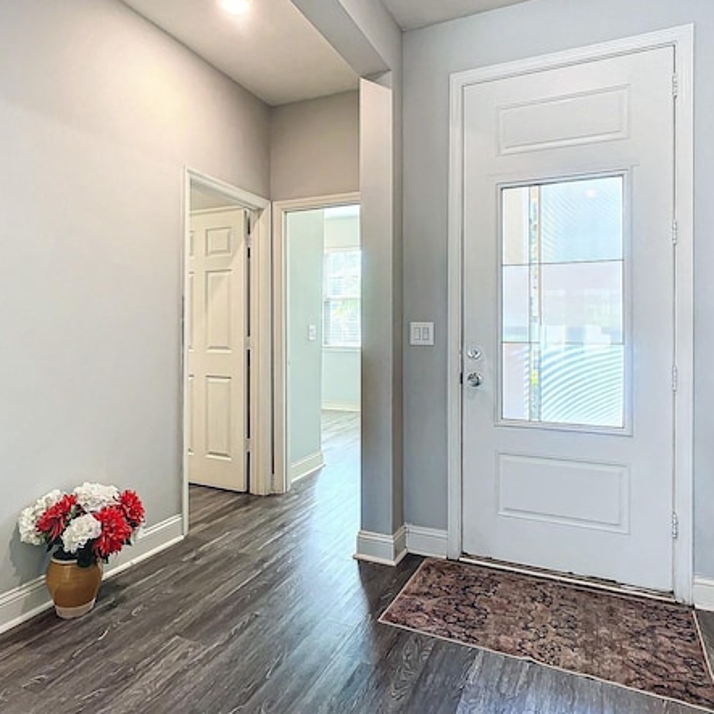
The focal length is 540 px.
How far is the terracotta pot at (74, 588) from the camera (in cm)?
225.2
